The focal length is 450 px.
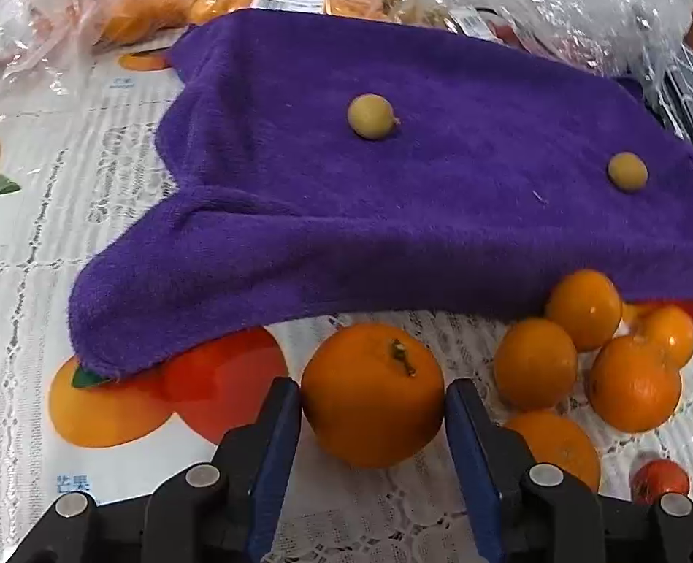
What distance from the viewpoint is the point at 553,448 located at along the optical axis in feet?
0.377

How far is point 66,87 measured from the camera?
0.743ft

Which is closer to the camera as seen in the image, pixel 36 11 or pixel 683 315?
pixel 683 315

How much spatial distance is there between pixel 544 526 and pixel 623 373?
4.01 inches

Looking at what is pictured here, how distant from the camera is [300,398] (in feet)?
0.376

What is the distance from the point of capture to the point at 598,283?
155mm

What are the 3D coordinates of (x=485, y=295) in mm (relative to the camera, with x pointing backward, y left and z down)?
(-167, -54, 5)

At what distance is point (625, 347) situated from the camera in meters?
0.145

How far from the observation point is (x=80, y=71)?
0.236 metres

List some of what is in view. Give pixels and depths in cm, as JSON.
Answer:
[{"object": "stem", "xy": [401, 356], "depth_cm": 10.9}, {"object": "purple towel", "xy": [415, 179], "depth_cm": 21.6}]

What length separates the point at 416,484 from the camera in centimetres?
13.0

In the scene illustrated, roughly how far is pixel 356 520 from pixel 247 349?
0.067 m

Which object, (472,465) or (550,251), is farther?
(550,251)

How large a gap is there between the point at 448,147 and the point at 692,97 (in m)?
0.330

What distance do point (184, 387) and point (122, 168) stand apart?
0.395 ft

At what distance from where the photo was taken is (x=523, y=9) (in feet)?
1.092

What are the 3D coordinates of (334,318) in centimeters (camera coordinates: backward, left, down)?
(-16.5, 0.4, 1.3)

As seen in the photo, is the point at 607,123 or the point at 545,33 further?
the point at 545,33
